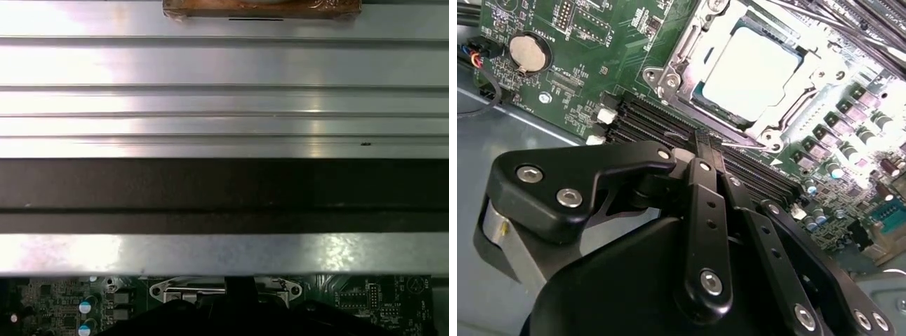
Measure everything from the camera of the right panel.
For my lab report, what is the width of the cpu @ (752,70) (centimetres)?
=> 4.3 cm.
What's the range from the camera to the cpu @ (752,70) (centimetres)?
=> 15.2 cm.
